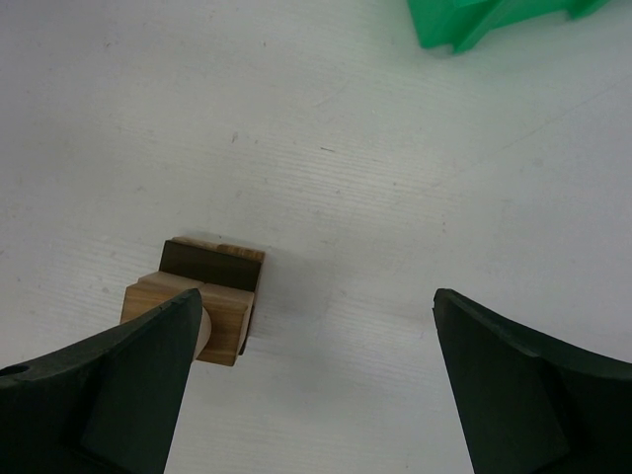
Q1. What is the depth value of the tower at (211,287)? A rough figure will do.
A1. About 9 inches

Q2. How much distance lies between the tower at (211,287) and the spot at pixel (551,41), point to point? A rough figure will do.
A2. About 11 inches

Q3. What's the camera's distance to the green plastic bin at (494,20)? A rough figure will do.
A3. About 9 inches

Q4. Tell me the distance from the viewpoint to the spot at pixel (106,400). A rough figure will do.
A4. About 3 inches

